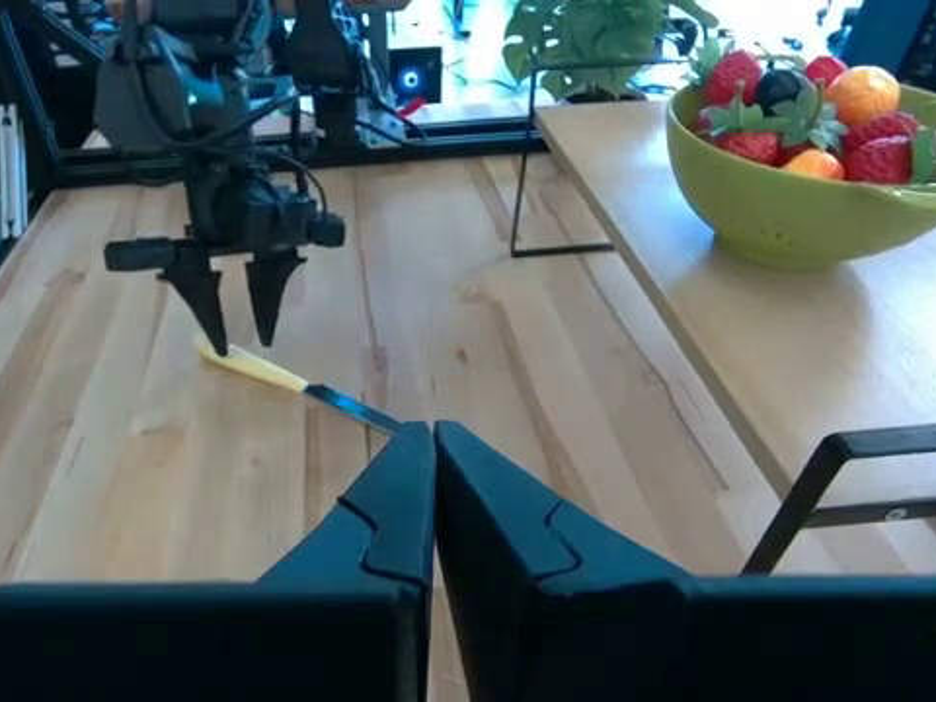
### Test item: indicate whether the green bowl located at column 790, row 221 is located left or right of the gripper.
Right

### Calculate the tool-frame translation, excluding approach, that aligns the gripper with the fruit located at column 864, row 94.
Right 8.4 in, up 2.5 in

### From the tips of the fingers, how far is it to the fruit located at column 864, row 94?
12.2 in

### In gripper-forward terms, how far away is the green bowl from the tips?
7.7 in

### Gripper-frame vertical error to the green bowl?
Up 0.4 in

